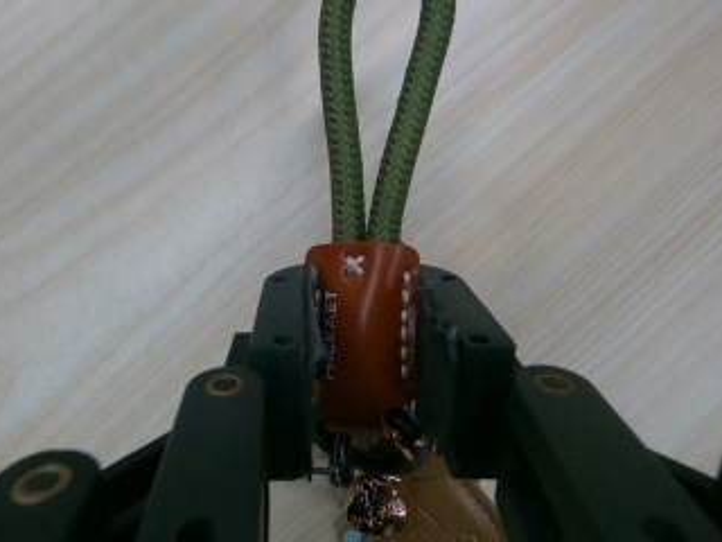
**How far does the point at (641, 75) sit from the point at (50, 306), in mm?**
Just about 180 millimetres.

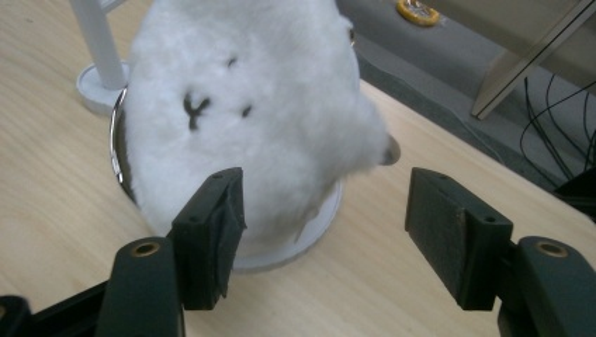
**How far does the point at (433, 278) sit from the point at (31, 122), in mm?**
Just about 352 millimetres.

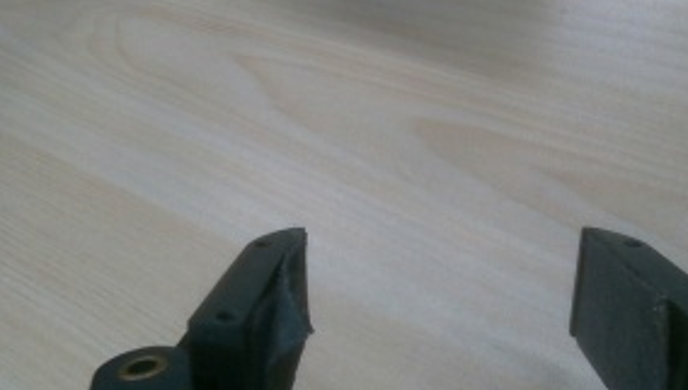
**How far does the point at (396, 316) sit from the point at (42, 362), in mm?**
Just about 116 millimetres.

